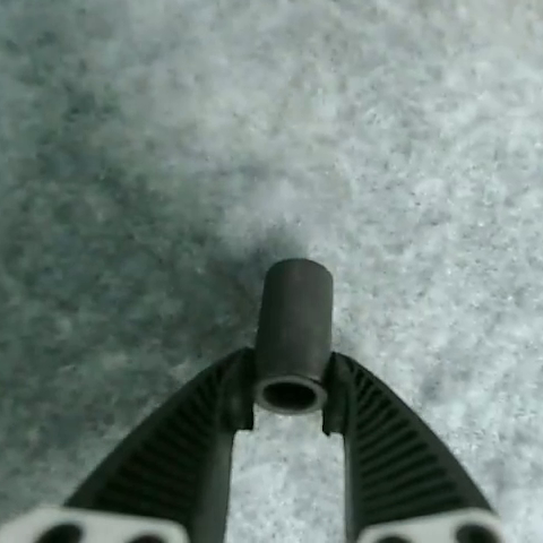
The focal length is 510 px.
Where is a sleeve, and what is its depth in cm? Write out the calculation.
Pixel: (295, 316)
Endpoints: (290, 414), (296, 258)
Size in pixels = sqrt((296 - 290)^2 + (414 - 258)^2) = 156 px
Physical size: about 3.8 cm
Depth = focal length * physical size / size in pixels = 510 * 3.8 / 156 = 12.4 cm
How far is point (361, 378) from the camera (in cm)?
11.7
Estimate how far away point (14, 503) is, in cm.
11.5
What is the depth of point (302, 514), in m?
0.138
